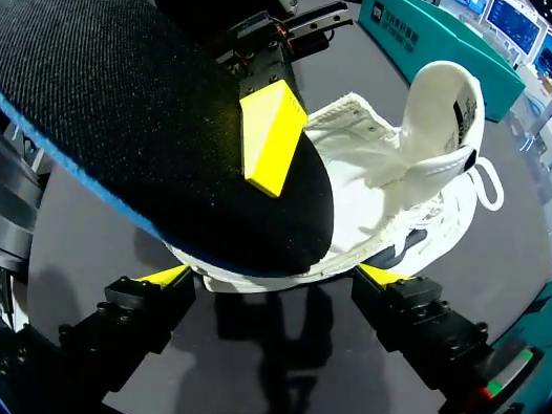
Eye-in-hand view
Taking depth into account, the surface at [238, 106] and the surface at [240, 124] are 0.8 cm apart.
As far as I can tell, the surface at [247, 134] is 7.4 cm from the camera.
The distance from the camera to the surface at [299, 311] comes out to 17.4 cm.
Straight-line distance, the surface at [299, 311] to the surface at [397, 266]: 8.8 cm.
The direct distance between the surface at [247, 134] and the surface at [164, 246] works out to 16.4 cm.
From the lens, the surface at [397, 266] is about 15.1 cm away.
